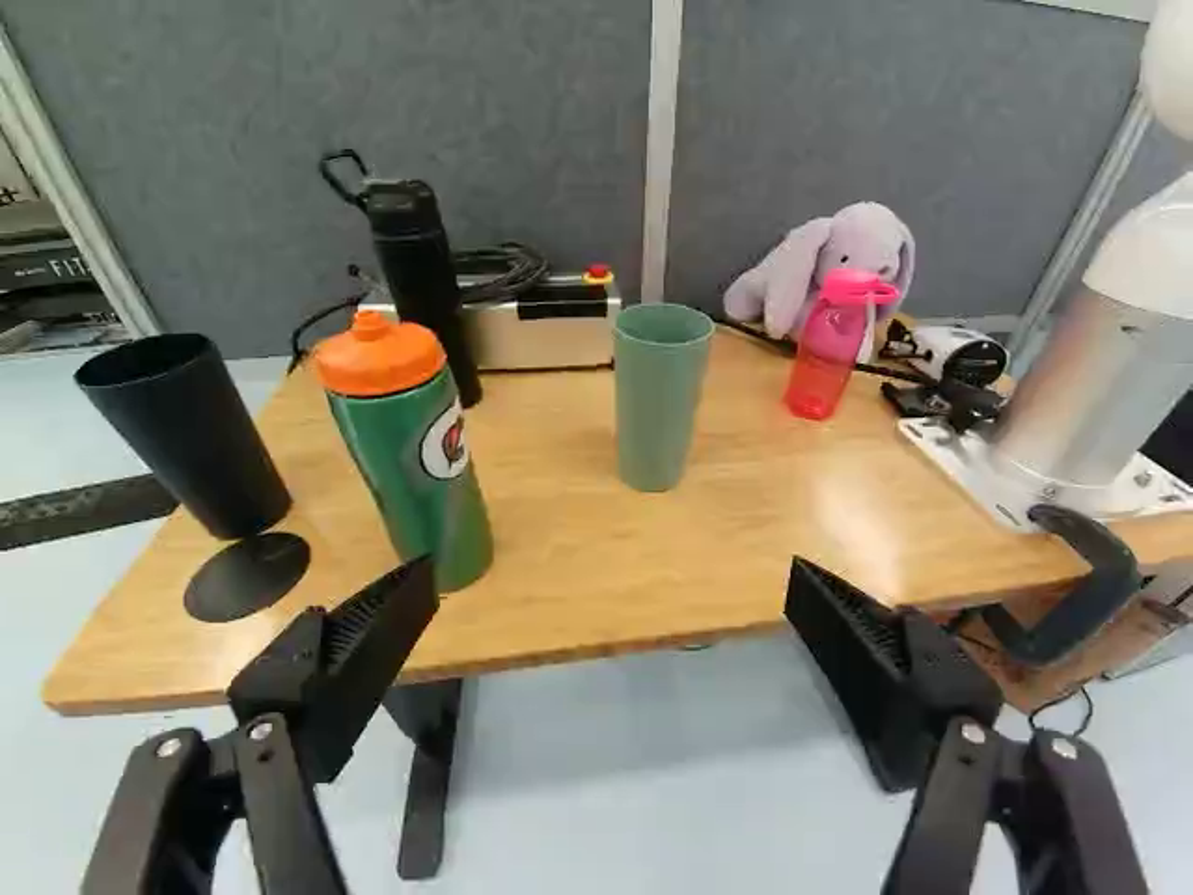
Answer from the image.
> I need to know which of the black cup at 185,433 and the black bottle is farther from the camera.
A) the black bottle
B) the black cup
A
> What's the green cup at 664,396's width?
A) 12.7cm
B) 7.7cm
B
> The table and the black bottle: distance?
A) 43.8cm
B) 28.5cm
A
> Give me a length estimate for the green cup at 664,396.
A) 81.1cm
B) 169.9cm
C) 38.7cm
D) 18.5cm
D
> Tell me how far into the scene the green cup at 664,396 sits, measured from the camera.
A) 38.8cm
B) 79.6cm
A
